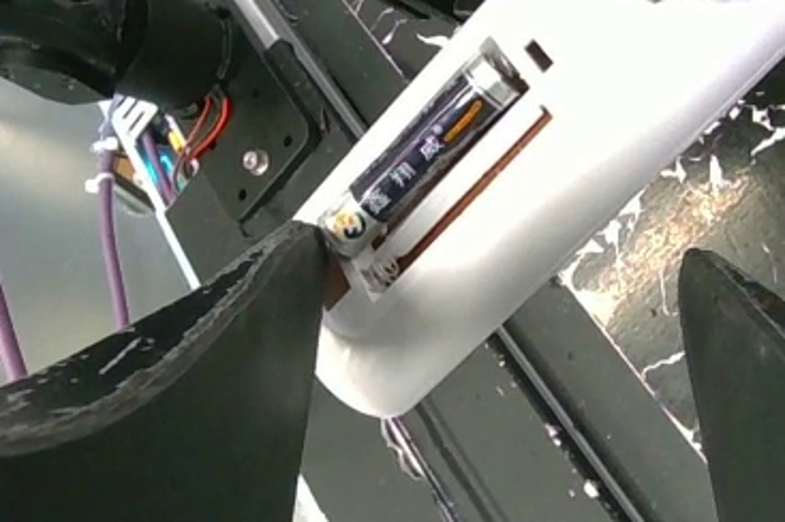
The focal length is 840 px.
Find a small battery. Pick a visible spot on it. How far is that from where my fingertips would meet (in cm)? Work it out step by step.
Where the fingertips would meet: at (505, 274), depth: about 14.9 cm
Small battery: at (486, 86), depth: about 14.0 cm
Forward = object depth - fingertip depth = 14.0 - 14.9 = -0.9 cm
Right of the fingertips: about -0.3 cm
Down from the fingertips: about -3.2 cm
Straight-line distance = sqrt(forward^2 + right^2 + down^2) = sqrt((-0.9)^2 + (-0.3)^2 + (-3.2)^2) = 3.3 cm
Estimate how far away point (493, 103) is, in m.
0.139
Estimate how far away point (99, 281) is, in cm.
50.4
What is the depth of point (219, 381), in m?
0.088
